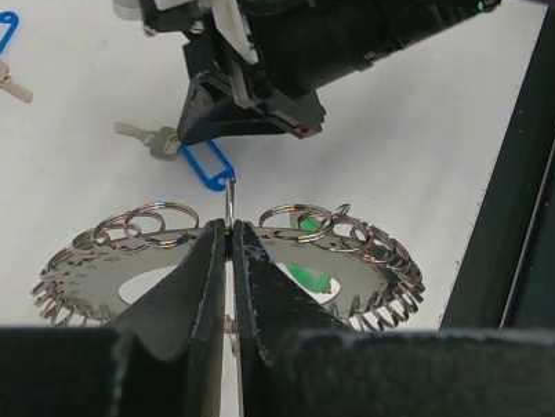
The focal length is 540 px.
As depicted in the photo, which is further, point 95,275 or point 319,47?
point 319,47

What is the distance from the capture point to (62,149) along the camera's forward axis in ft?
1.203

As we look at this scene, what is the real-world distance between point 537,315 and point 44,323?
0.975 ft

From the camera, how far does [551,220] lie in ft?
1.209

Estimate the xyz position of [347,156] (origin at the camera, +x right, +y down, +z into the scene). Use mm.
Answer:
(48, -36, 378)

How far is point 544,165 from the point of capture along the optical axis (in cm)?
38.9

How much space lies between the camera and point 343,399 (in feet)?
0.108

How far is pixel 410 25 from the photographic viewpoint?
0.815 ft

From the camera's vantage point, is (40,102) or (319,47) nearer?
(319,47)

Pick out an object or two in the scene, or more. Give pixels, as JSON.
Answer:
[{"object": "keyring", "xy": [100, 279]}]

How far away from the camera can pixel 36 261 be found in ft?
1.098

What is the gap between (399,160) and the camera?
379mm

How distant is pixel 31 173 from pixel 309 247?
253mm

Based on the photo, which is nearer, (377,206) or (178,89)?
(377,206)

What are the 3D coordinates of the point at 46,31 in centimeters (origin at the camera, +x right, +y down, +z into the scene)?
(-18.3, -14.0, 40.6)

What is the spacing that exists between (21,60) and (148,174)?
0.475 feet

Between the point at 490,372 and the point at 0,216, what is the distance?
36.8 centimetres

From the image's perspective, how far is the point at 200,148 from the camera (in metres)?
0.373
